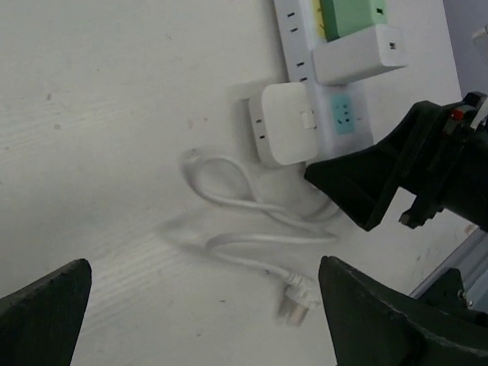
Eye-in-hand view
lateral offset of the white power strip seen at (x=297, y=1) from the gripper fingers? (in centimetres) 6.9 to the right
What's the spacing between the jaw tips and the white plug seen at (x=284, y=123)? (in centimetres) 19.8
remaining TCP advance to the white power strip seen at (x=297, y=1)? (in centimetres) 26.1
